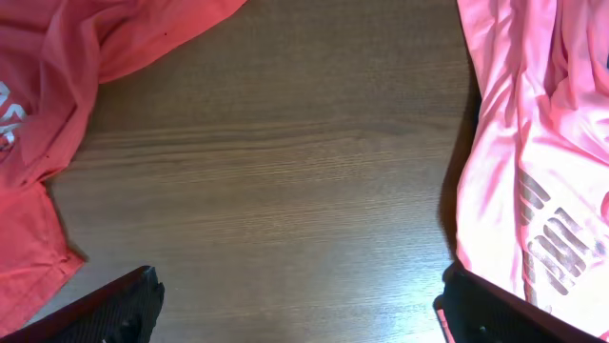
Q1. What depth does the camera see pixel (324,151) at in mm? Just the number.
A1. 336

Q2. Is the gap between the camera and pixel (513,52) smaller than 510 millimeters? (yes/no)
A2. Yes.

Q3. Where along the depth axis is pixel (163,73), counting from the camera in mm? Just the number.
A3. 334

Q4. Q: distance between pixel (383,105) and pixel (560,34) in mm? Just the number.
A4. 179

Q5. How far away does pixel (557,265) sit from the point where this was shot in mm? Just the number.
A5. 295

